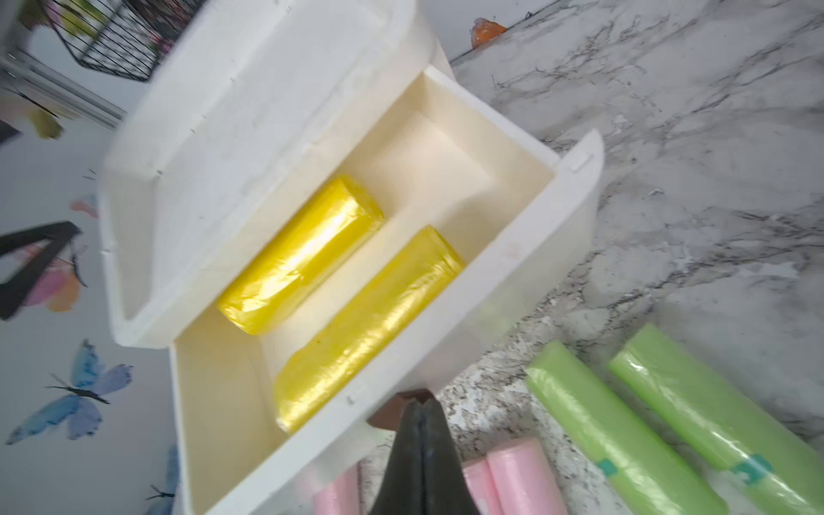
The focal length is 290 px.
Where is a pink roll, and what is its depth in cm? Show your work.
Pixel: (519, 465)
Edges: (497, 491), (552, 473)
Span in the image = sqrt((552 - 497)^2 + (491 - 473)^2) = 58 px
Actual span ≈ 4.8 cm
Distance = focal length * actual span / span in the image = 290 * 4.8 / 58 = 24.0 cm
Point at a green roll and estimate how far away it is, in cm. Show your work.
Pixel: (650, 476)
Edges: (599, 466), (643, 422)
Span in the image = sqrt((643 - 599)^2 + (466 - 422)^2) = 62 px
Actual span ≈ 4.5 cm
Distance = focal length * actual span / span in the image = 290 * 4.5 / 62 = 21.0 cm
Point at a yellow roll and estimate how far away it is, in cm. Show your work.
Pixel: (425, 267)
Edges: (277, 412), (448, 244)
Span in the image = sqrt((448 - 277)^2 + (412 - 244)^2) = 240 px
Actual span ≈ 12.6 cm
Distance = focal length * actual span / span in the image = 290 * 12.6 / 240 = 15.2 cm
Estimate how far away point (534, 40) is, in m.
0.415
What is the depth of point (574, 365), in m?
0.244
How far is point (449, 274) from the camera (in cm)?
13.9
